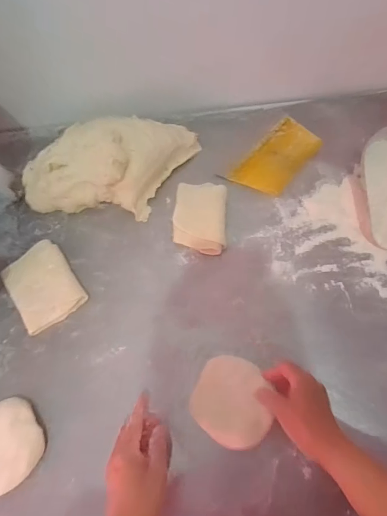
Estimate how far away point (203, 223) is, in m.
0.582
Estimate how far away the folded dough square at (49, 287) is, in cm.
54.1
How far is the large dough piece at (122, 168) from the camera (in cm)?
59.2
